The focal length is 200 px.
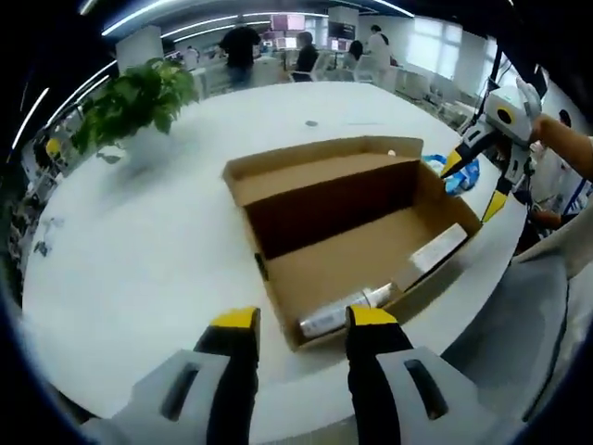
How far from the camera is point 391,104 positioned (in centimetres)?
73.2

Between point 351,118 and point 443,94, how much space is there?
4.47 metres

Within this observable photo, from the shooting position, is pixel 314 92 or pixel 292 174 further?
pixel 314 92

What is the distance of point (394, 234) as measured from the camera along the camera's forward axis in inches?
11.21

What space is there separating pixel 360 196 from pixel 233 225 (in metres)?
0.20

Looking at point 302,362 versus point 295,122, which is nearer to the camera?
point 302,362

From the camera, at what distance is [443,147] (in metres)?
0.50

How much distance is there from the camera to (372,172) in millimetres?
251

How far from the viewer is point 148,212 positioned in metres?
0.31

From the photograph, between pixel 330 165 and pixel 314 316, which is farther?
pixel 330 165

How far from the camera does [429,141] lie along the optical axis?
51.3 cm

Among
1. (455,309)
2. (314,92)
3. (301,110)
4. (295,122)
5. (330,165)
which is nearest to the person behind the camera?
(455,309)

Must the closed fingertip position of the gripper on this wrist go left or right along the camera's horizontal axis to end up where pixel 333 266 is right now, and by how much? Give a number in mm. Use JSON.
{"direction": "right", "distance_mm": 42}

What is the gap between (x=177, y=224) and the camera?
29.1 centimetres

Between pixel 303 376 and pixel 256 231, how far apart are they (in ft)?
0.60

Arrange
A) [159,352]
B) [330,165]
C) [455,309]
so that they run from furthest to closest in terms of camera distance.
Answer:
[330,165] → [455,309] → [159,352]

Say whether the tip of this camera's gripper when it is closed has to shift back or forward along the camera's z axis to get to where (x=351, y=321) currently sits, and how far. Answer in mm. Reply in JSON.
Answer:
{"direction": "back", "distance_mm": 33}

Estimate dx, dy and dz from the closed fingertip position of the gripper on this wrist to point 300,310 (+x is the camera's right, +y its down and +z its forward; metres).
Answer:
(0.000, 0.055, 0.090)

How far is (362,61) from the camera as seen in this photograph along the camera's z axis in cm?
220.8

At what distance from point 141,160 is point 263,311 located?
1.664ft

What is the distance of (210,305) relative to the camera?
21.5 centimetres

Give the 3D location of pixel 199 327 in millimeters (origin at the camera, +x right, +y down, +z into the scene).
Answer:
(-130, 135, 195)

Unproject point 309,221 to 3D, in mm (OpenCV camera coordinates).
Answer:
(8, 0, 261)

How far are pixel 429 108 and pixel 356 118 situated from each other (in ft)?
13.58

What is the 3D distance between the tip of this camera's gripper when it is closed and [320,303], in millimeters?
109

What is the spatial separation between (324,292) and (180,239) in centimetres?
23.8

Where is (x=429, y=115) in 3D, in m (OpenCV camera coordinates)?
(0.629, -0.525, 0.720)
